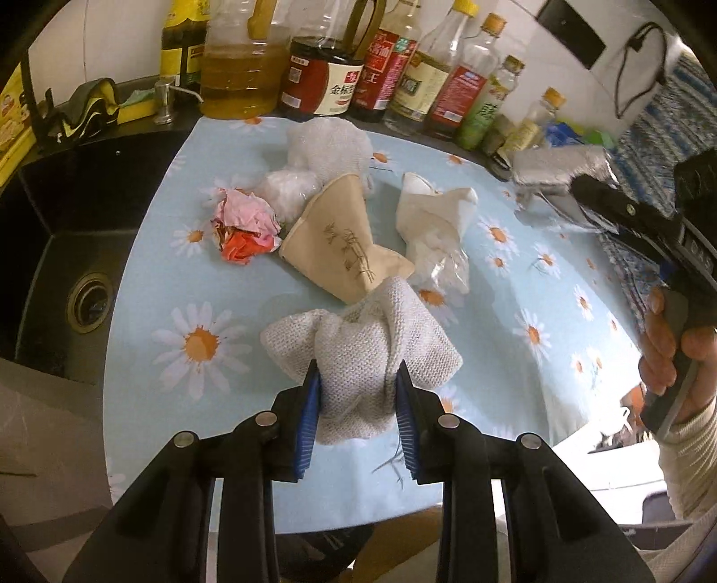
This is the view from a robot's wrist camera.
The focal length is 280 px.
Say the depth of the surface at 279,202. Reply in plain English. From where the picture was taken, the surface at 279,202 is about 7.5 inches away.
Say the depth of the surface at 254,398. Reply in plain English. From where the picture was taken, the surface at 254,398 is about 6.1 inches away.
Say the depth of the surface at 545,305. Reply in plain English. From where the picture was taken, the surface at 545,305 is about 11.3 inches away.
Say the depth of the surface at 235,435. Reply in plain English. From where the picture was taken, the surface at 235,435 is about 2.7 inches away.
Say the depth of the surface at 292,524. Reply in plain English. From where the picture was taken, the surface at 292,524 is about 4.9 inches away.
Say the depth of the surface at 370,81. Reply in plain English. From where the picture was taken, the surface at 370,81 is about 11.6 inches away.
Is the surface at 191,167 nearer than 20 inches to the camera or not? yes
